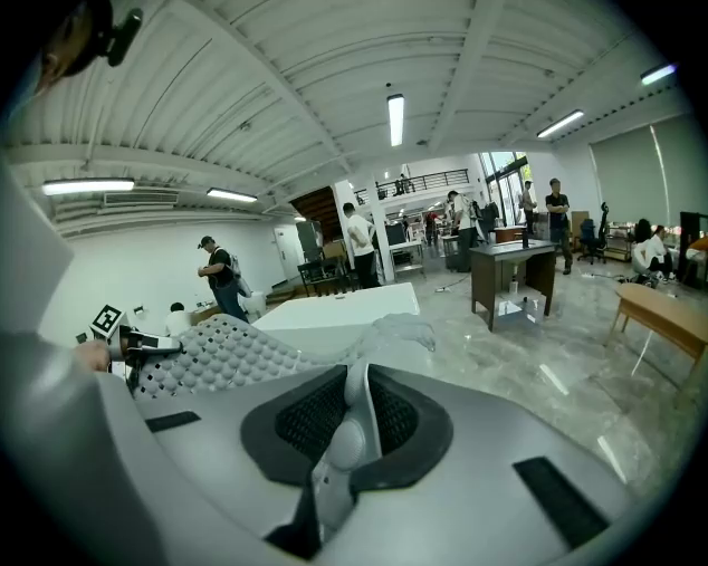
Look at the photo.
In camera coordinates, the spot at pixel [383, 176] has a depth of 15.6 feet.
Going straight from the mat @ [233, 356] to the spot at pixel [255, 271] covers 15.7 feet.
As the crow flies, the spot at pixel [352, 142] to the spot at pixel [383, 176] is 8.6 feet.
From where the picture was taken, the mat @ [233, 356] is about 0.9 feet away.
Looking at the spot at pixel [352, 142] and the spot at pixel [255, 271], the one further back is the spot at pixel [255, 271].
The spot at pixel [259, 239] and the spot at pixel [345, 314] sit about 15.1 feet from each other.
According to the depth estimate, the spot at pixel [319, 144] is 7.6 feet from the camera.
